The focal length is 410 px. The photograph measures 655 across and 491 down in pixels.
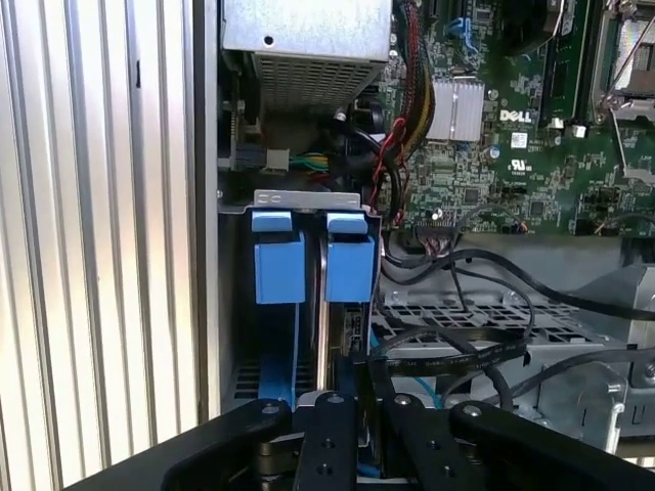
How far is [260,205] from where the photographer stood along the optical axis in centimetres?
16.6

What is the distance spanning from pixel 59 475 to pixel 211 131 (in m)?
0.341

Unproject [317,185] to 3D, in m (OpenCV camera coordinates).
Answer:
(-0.006, -0.040, 0.251)

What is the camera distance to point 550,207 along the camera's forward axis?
33.3 centimetres

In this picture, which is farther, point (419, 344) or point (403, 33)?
point (419, 344)

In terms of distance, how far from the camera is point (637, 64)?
318 millimetres

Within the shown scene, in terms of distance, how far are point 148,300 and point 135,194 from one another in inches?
3.25

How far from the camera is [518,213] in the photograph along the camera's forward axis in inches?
12.96

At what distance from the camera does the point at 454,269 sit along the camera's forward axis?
317 millimetres

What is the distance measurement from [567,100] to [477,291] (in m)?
0.161

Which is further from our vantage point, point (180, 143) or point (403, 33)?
point (180, 143)

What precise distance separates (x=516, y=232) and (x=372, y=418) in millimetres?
259

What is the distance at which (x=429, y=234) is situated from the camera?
318 millimetres

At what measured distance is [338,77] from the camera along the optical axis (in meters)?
0.180

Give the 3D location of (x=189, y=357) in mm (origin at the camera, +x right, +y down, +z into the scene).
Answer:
(-112, 87, 330)

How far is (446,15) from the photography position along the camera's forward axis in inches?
11.52

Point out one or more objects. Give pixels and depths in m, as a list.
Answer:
- perforated cage [459,311]: 0.314 m
- disk [350,268]: 0.174 m

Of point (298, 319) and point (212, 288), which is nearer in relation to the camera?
point (212, 288)
